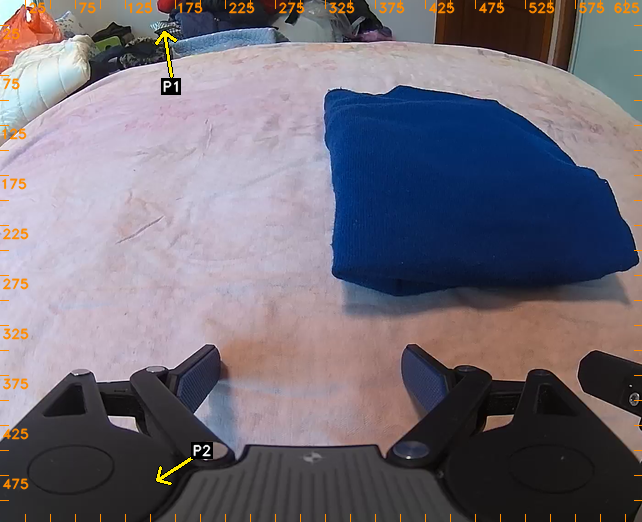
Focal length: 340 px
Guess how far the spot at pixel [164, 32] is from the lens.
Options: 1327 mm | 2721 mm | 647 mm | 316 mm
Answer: 1327 mm
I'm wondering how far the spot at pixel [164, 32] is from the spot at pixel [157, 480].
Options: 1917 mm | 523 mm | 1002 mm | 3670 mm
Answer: 1917 mm
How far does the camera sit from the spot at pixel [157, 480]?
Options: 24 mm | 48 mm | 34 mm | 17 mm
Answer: 48 mm
